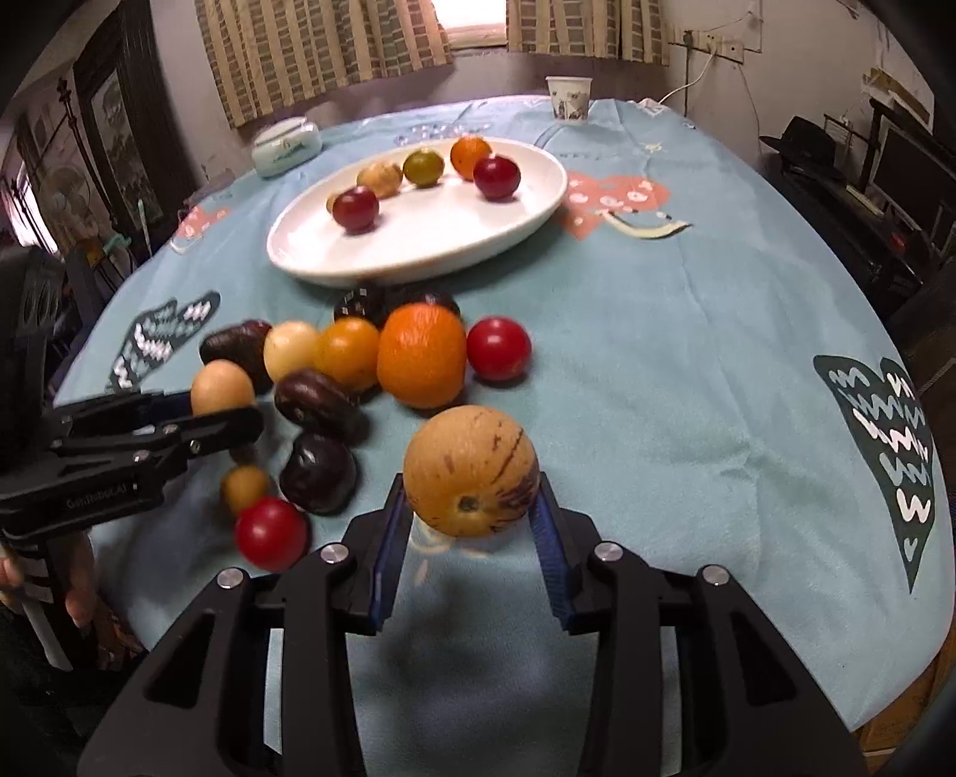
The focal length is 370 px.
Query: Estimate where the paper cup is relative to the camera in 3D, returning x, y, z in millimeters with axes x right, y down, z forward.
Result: [144, -446, 402]
